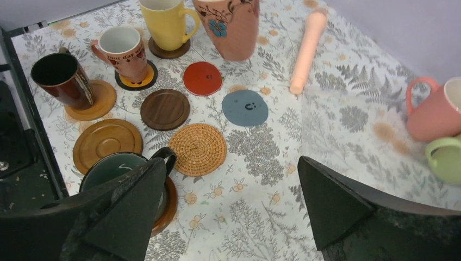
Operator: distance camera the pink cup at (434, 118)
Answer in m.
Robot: The camera is 0.39 m from the pink cup at (434, 118).
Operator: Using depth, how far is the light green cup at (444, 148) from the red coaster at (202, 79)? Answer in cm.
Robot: Looks like 44 cm.
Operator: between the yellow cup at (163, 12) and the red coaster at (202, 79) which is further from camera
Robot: The farther one is the red coaster.
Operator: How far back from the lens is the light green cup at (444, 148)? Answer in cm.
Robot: I'd estimate 37 cm.
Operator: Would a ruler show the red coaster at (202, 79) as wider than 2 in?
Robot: Yes
